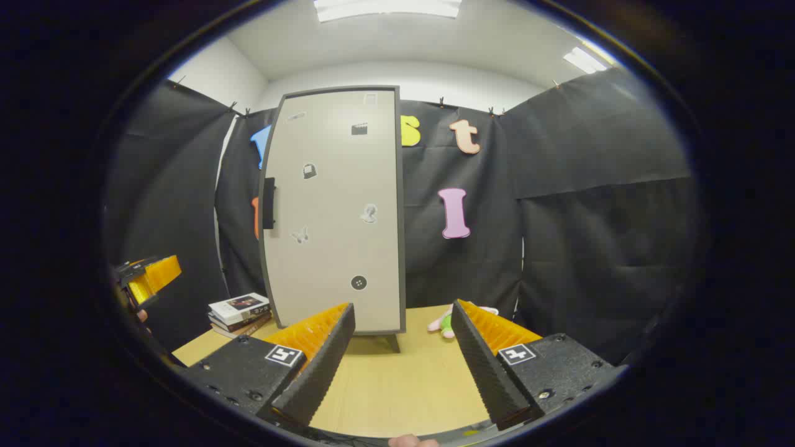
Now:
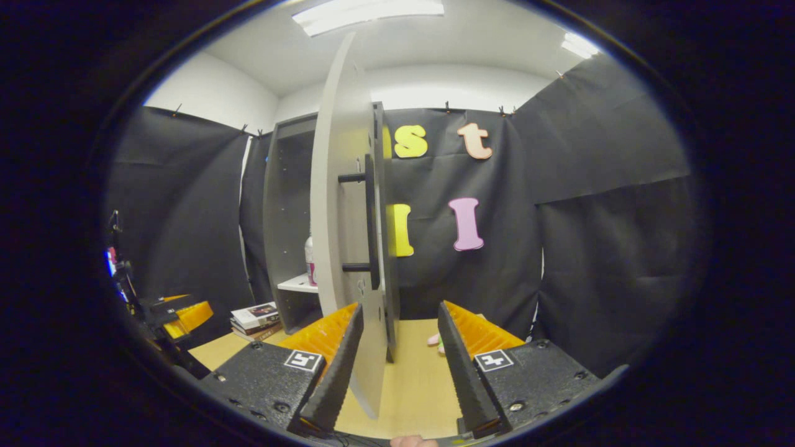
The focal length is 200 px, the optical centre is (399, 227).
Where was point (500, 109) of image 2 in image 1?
[490, 110]
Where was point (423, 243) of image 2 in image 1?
[412, 230]
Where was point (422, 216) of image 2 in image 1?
[411, 204]
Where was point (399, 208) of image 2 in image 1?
hidden
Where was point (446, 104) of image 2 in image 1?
[440, 100]
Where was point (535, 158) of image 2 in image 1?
[519, 156]
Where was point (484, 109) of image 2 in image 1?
[475, 108]
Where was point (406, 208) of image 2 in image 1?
hidden
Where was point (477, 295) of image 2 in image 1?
[463, 283]
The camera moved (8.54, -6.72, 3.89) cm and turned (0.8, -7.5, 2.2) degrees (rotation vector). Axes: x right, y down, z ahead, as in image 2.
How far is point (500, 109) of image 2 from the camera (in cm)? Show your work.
Same point in image 1: (490, 110)
Lens distortion: too large to triangulate
Depth by eye ≈ 88.4 cm
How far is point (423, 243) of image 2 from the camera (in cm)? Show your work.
Same point in image 1: (412, 230)
Lens distortion: small
Without the rotation = (412, 230) rotated by (-0.8, 7.5, -2.2) degrees = (439, 232)
Parallax in x = 439 - 423 = 16 px
Pixels from centre = 439 - 399 = 40 px
Depth = (focal length · move right - pixels from centre · move ahead) / parallax = (200 · 8.54 - 40 · 3.89) / 16 = (1708 - 155.6) / 16 = 1552.4 / 16 = 97.0 cm
